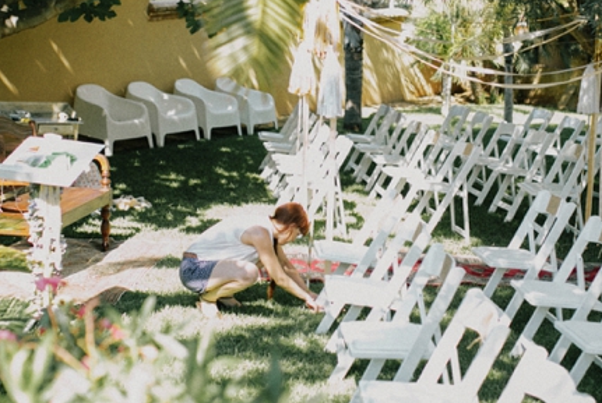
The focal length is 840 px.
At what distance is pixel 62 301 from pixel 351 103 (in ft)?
41.4

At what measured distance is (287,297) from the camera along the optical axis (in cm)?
641

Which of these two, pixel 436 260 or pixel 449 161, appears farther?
pixel 449 161

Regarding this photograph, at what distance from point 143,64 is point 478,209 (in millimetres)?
7716

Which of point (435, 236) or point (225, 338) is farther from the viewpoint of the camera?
point (435, 236)

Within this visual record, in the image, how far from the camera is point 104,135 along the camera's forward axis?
13.5 metres

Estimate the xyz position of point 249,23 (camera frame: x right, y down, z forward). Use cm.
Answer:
(-10, -35, 165)

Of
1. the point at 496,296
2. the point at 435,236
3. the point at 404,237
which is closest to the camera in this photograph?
the point at 404,237

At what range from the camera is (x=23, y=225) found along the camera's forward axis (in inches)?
203

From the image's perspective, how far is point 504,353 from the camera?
546cm

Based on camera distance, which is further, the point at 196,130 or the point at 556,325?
the point at 196,130

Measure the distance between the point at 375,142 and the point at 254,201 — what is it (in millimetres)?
2378

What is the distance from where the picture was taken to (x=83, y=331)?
3.09 metres

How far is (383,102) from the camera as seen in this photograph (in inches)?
842

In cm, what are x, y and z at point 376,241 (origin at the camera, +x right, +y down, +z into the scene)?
(50, 27, 566)

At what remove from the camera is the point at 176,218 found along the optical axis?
9.08m

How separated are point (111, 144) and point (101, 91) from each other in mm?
1327

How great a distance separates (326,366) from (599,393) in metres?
1.57

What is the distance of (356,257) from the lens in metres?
6.09

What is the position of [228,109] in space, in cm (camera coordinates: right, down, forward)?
(-133, -168, 1527)

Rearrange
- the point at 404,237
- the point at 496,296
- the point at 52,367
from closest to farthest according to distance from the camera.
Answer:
the point at 52,367 → the point at 404,237 → the point at 496,296

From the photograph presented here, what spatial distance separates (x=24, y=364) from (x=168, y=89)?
1400 centimetres

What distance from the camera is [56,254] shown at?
234 inches
